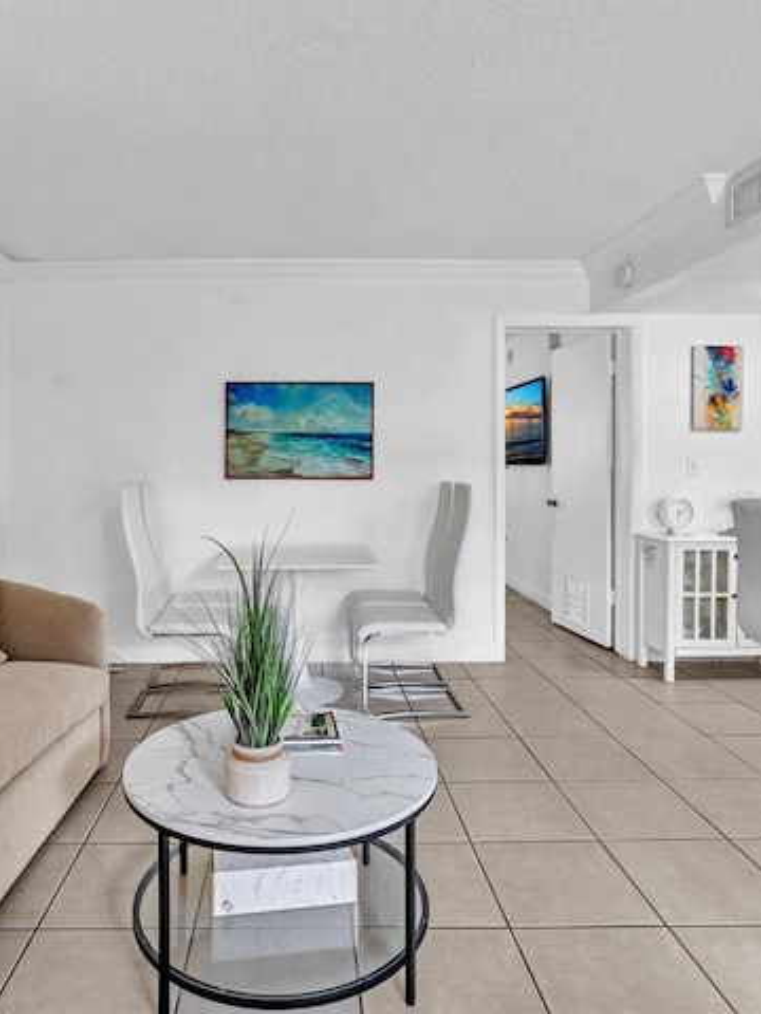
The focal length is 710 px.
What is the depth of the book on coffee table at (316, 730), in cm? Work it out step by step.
Endpoints: (281, 737), (342, 737)
True span ≈ 16.7 cm
Apparent span = 342 - 281 = 61 px
Distance from the camera = focal length * true span / apparent span = 710 * 16.7 / 61 = 194.4 cm
